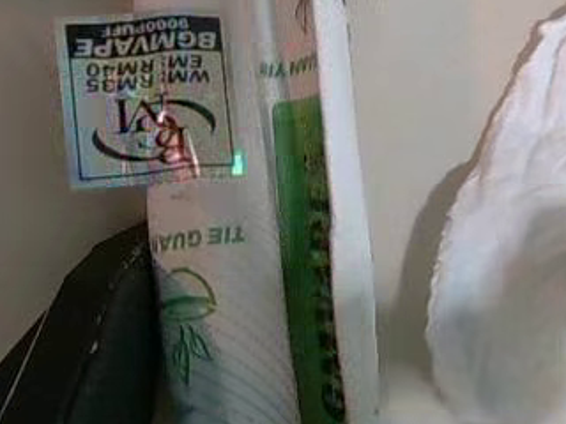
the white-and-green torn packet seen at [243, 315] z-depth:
4 inches
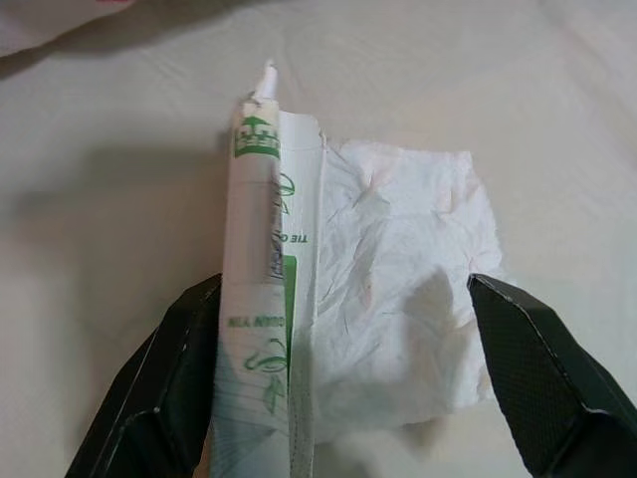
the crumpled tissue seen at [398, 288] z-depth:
5 inches
